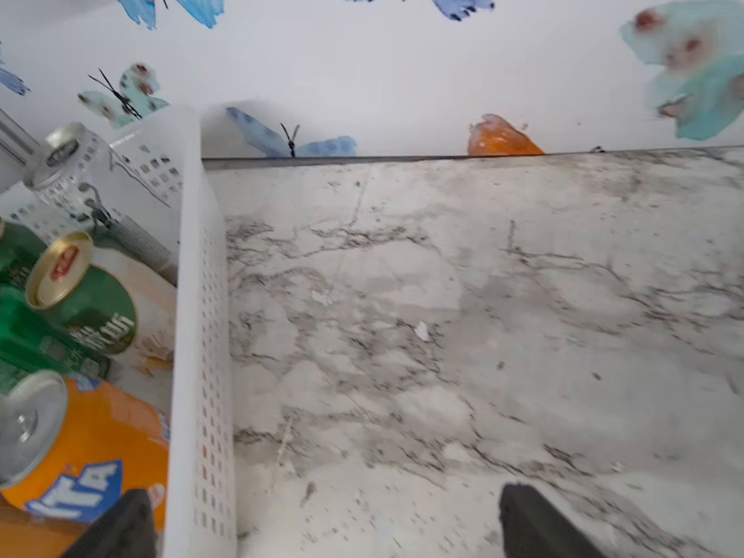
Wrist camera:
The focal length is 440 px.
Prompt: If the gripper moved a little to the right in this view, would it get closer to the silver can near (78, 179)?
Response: no

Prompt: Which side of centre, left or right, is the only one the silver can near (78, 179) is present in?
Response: left

